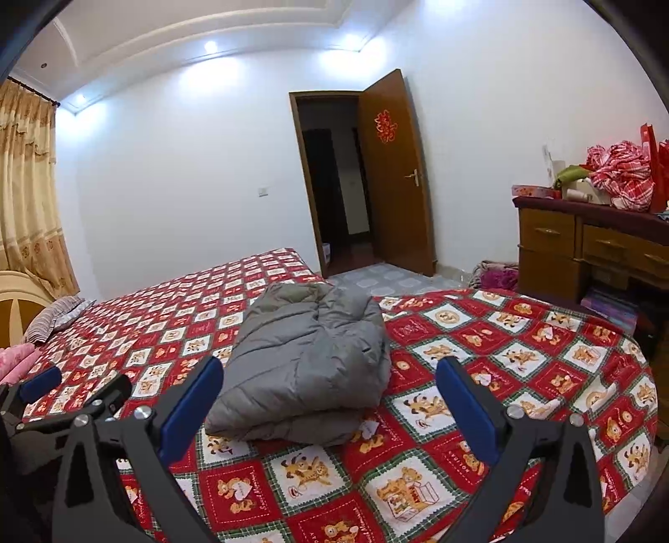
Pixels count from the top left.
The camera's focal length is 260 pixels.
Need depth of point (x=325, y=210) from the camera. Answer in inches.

About 158.2 in from the camera.

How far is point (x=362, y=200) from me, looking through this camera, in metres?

Maybe 4.360 m.

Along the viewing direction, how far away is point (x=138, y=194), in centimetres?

187.6 cm, roughly.

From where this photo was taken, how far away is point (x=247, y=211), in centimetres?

Somewhere near 230.6 cm.

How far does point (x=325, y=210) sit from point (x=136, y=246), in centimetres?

287.1 cm

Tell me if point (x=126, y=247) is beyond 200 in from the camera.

no

